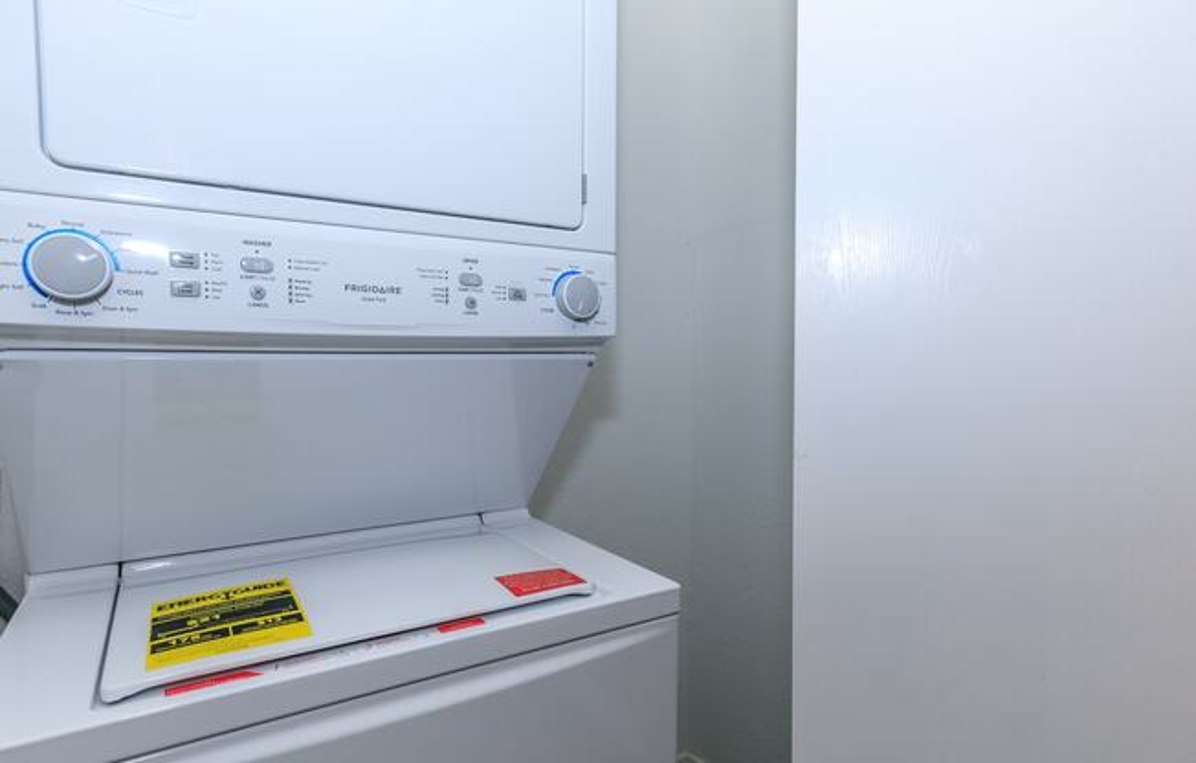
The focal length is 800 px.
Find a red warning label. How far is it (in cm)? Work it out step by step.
Pixel: (538, 582)
Opposite edges: (499, 582), (582, 578)
Span in pixels = √((582 − 499)² + (582 − 578)²) = 83 px
Physical span ≈ 9.8 cm
Distance from the camera = focal length × physical span / span in pixels = 800 × 9.8 / 83 = 94.5 cm
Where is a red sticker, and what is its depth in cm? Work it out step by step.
Pixel: (210, 681)
Opposite edges: (164, 692), (261, 674)
Span in pixels = √((261 − 164)² + (692 − 674)²) = 99 px
Physical span ≈ 8.8 cm
Distance from the camera = focal length × physical span / span in pixels = 800 × 8.8 / 99 = 71.1 cm
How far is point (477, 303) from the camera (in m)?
0.974
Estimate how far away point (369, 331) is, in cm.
91.1
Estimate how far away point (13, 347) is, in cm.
77.1
